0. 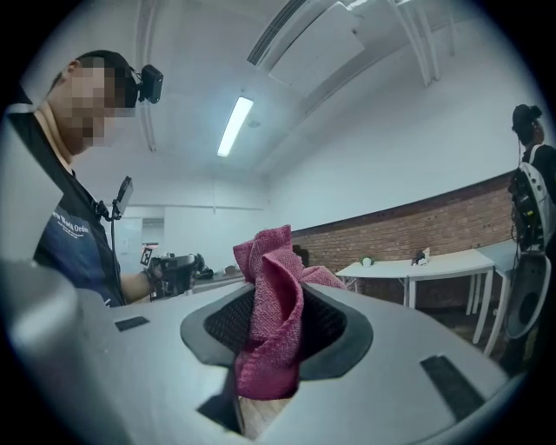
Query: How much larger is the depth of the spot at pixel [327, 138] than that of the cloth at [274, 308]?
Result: 203 cm
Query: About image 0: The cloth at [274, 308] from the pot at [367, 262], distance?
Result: 191 cm
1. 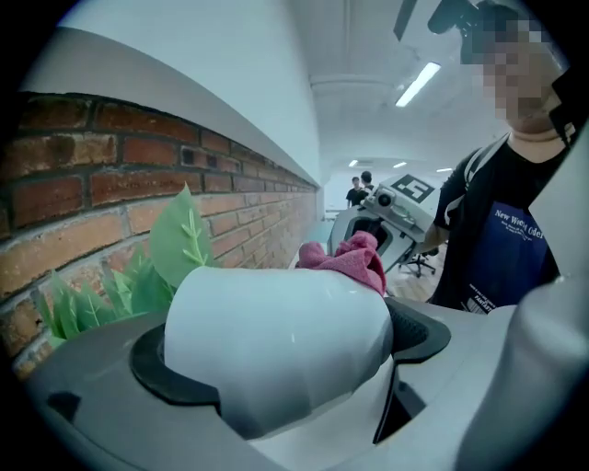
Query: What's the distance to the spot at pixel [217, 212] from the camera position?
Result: 36 cm
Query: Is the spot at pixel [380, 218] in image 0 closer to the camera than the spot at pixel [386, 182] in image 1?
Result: no
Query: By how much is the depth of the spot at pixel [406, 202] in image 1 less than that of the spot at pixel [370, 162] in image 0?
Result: 139 cm
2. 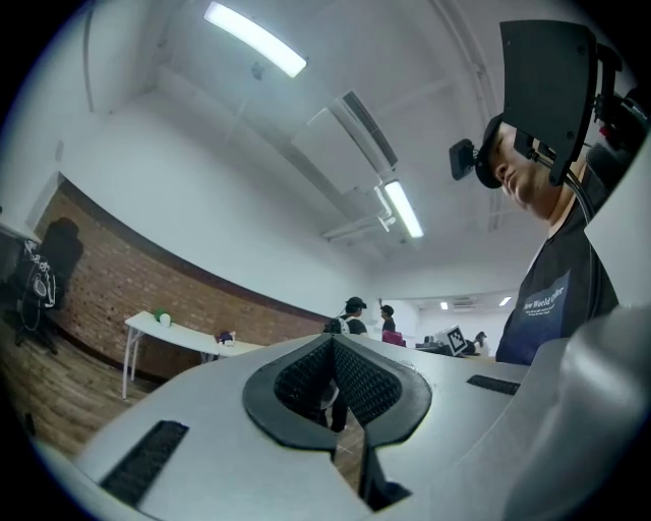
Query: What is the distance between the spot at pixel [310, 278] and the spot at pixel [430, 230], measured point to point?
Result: 279 cm
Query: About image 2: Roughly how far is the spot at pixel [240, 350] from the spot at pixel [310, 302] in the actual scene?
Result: 133 cm
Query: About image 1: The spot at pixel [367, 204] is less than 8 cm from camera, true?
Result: no
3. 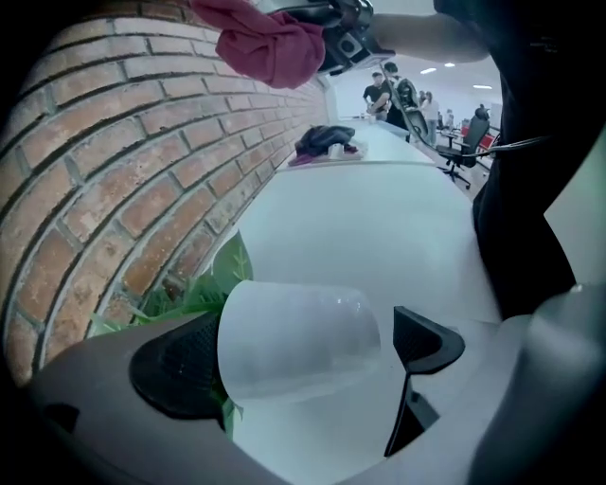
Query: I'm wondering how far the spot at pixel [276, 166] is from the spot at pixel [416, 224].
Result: 54 cm
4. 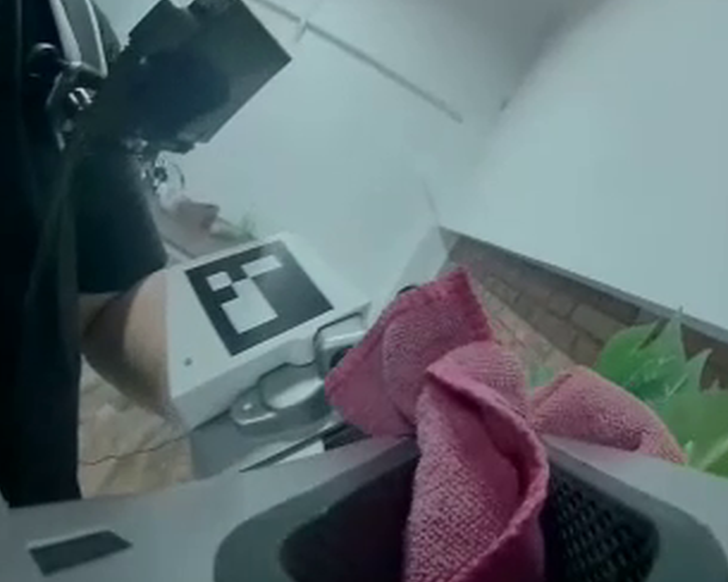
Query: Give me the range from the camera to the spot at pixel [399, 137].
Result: 230 cm
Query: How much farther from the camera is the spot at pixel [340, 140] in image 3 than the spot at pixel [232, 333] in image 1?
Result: 43 cm
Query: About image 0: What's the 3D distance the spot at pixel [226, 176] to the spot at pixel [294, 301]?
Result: 355 cm
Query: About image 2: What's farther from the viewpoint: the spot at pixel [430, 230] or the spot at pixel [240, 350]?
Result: the spot at pixel [430, 230]
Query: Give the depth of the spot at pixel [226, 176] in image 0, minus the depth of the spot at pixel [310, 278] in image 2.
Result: 57 cm
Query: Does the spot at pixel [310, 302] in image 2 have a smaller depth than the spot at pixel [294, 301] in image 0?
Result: no
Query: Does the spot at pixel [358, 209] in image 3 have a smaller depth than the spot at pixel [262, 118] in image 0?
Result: yes
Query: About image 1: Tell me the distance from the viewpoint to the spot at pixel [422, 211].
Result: 15 cm
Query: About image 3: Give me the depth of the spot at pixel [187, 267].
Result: 23 cm
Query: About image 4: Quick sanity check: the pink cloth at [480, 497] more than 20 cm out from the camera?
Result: no
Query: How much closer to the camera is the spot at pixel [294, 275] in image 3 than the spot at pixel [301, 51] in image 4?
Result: 203 cm
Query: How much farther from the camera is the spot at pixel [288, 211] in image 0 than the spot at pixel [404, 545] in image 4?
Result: 295 cm
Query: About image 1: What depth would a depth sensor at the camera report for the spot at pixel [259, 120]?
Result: 27 cm
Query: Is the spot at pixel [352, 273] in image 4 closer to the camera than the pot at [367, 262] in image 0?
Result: no
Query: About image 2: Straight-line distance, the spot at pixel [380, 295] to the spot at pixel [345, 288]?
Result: 104 cm
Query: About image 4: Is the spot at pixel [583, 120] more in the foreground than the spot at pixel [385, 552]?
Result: no
